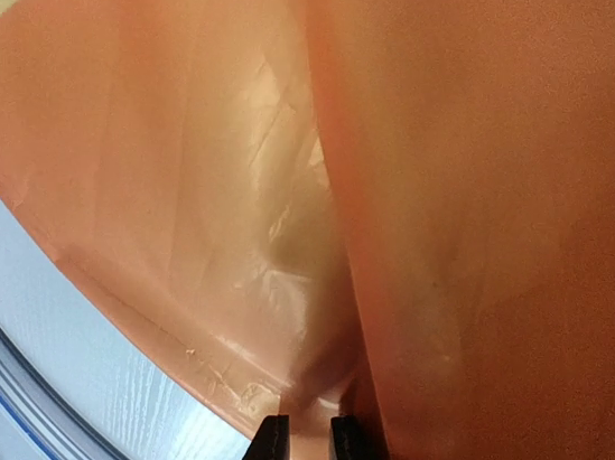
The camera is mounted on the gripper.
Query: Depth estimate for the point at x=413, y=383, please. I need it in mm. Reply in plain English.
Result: The point at x=413, y=383 is at a depth of 77 millimeters.
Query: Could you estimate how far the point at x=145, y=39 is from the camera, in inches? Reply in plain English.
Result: From where the picture was taken, the point at x=145, y=39 is about 3.1 inches away.
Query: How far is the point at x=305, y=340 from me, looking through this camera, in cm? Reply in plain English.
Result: Along the camera's viewing axis, the point at x=305, y=340 is 8.4 centimeters out.
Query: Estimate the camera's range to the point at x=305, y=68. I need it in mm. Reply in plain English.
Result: In this image, the depth of the point at x=305, y=68 is roughly 68 millimeters.
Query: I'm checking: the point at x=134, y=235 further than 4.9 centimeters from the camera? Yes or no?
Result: Yes.
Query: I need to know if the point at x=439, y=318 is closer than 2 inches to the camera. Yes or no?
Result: No.
